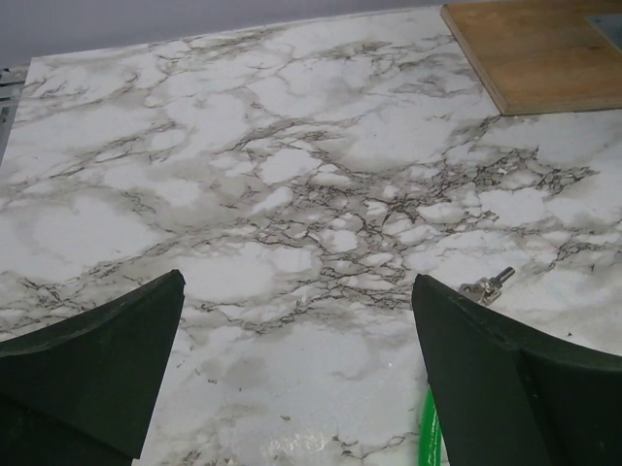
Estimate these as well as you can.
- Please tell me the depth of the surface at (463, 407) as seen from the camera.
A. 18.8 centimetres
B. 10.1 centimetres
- B
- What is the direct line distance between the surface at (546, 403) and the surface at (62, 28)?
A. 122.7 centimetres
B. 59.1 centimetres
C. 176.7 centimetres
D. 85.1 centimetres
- B
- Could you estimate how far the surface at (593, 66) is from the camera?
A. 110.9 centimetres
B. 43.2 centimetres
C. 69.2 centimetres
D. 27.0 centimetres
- B
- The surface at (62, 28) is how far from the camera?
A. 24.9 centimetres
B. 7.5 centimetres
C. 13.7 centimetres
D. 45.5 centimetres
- D
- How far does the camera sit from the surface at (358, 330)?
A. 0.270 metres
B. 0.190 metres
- A
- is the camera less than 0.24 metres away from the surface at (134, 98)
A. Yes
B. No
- B
